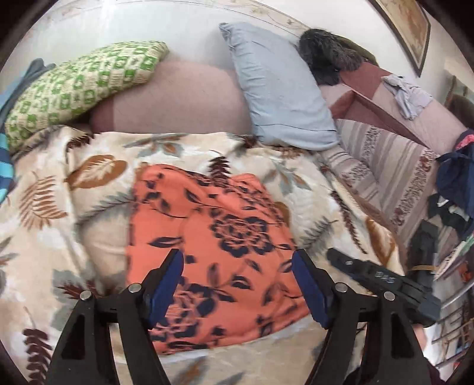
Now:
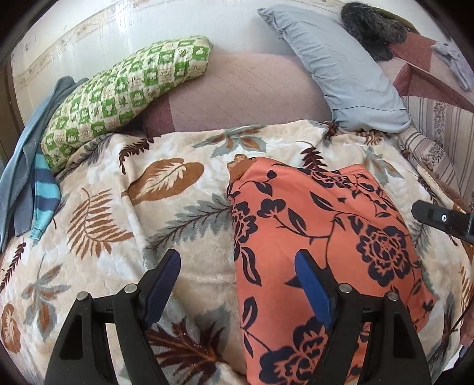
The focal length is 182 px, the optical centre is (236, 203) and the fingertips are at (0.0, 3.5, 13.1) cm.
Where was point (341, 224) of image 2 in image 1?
[199, 211]
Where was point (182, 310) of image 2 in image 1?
[94, 271]
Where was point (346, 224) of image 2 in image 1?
[205, 211]
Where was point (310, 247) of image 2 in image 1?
[170, 223]
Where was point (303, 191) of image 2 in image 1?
[179, 188]
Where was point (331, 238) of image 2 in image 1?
[188, 219]
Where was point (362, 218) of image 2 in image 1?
[224, 209]
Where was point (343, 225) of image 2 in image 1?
[202, 211]
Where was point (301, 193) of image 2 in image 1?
[177, 189]
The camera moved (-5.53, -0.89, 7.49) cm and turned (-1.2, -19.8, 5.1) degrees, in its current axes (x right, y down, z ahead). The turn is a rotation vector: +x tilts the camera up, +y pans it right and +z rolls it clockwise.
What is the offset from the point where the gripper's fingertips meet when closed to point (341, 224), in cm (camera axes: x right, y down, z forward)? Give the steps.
Match in image 1: (199, 211)
Lens distortion: too large to triangulate
Depth ≈ 15.4 cm
Right of the camera ≈ 10.1 cm
Down from the camera ≈ 2.0 cm
From the fingertips = (right, down, depth) - fingertips = (10.1, 2.0, 15.4) - (0.0, 3.5, 13.1) = (10.1, -1.5, 2.3) cm
Is that point where the fingertips would close? no
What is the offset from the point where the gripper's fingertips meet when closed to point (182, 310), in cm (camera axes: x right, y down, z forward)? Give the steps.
Match in image 1: (94, 271)
Lens distortion: too large to triangulate
Depth ≈ 15.1 cm
Right of the camera ≈ -5.3 cm
Down from the camera ≈ 10.4 cm
From the fingertips = (right, down, depth) - fingertips = (-5.3, 10.4, 15.1) - (0.0, 3.5, 13.1) = (-5.3, 6.9, 2.0) cm
Is that point where the fingertips would close? no
